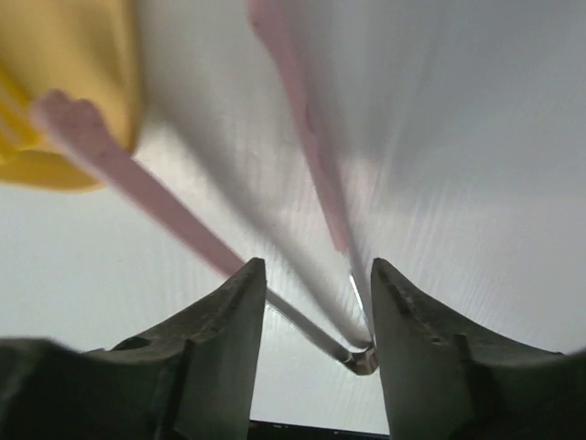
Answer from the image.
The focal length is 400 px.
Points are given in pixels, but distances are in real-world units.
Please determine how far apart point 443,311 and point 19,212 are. I'd say 182 millimetres.
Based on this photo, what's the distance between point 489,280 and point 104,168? About 164 millimetres.
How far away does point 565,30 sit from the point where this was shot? The camera is 117 millimetres from point 565,30.
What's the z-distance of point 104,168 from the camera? I'd estimate 125 millimetres.
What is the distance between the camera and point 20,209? Estimated at 181 millimetres.
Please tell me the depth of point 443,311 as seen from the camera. It's 93 millimetres away.
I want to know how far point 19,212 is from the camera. Approximately 182 millimetres.
